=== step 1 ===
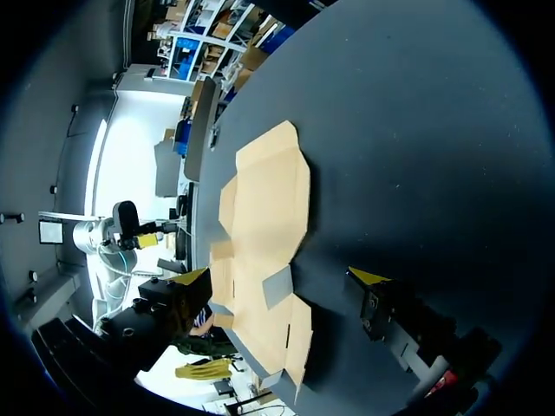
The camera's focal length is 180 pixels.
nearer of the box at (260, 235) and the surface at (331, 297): The surface at (331, 297).
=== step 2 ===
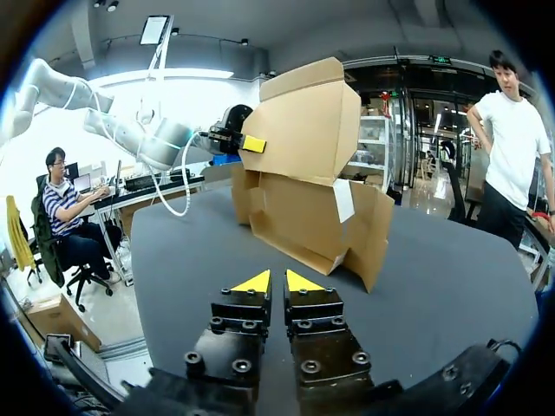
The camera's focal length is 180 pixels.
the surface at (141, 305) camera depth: 7 inches.
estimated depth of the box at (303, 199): 12 inches.
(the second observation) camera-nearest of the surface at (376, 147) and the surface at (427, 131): The surface at (376, 147).
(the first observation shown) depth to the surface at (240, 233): 13 inches.
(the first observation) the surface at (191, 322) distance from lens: 3 inches.
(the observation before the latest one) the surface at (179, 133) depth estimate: 73 inches.
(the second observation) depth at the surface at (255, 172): 14 inches.
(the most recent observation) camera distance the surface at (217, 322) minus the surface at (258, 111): -10 inches.
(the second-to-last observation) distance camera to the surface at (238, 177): 14 inches.
